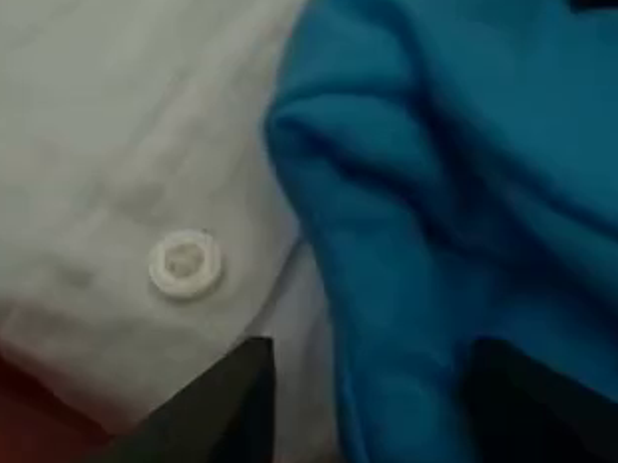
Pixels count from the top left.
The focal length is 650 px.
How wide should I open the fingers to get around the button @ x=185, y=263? Around 1.3 cm.
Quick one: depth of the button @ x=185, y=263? Around 11.7 cm.
